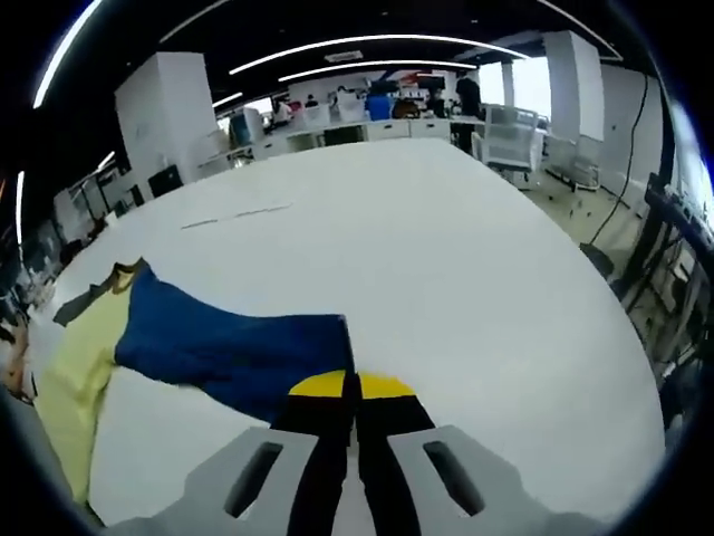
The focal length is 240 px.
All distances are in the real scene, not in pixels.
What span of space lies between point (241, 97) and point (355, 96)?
511.1 cm

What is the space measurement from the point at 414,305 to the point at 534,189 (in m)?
2.882

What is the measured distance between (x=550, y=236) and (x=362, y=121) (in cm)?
216.9

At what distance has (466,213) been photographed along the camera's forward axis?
297 millimetres

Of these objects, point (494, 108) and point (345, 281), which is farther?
point (494, 108)

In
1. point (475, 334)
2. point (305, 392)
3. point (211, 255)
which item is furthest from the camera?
point (211, 255)

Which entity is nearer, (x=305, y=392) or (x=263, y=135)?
(x=305, y=392)

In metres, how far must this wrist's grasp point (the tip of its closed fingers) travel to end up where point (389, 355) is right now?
0.034

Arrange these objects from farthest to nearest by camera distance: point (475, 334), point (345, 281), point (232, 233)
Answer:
point (232, 233), point (345, 281), point (475, 334)

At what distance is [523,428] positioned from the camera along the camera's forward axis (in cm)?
9.2

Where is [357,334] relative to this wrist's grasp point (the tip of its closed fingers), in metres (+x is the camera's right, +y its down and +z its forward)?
(-0.008, -0.005, 0.048)

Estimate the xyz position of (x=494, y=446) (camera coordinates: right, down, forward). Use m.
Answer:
(0.083, 0.104, 0.090)

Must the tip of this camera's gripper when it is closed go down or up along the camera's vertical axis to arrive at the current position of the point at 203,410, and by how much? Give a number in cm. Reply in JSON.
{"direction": "down", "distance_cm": 5.4}

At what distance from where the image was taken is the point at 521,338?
5.59 inches

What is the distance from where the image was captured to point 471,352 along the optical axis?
0.477 ft

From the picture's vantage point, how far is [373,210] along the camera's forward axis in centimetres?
33.7

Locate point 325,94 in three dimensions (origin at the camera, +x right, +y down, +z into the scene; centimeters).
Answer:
(-71.7, -449.0, 486.5)

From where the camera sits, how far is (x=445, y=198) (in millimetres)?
344

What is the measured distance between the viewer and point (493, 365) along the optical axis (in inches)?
5.22

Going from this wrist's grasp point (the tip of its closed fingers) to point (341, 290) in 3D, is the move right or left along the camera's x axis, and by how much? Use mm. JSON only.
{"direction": "left", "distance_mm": 21}

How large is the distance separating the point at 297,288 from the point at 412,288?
0.360ft

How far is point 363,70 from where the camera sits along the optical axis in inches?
171.03

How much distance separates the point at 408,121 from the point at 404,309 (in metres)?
2.178

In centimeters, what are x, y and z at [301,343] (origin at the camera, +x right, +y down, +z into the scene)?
(-3.5, 5.1, 15.2)

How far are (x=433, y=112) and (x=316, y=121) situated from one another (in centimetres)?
118.1

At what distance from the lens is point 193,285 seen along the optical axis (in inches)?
10.21

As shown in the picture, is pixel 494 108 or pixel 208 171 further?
pixel 208 171
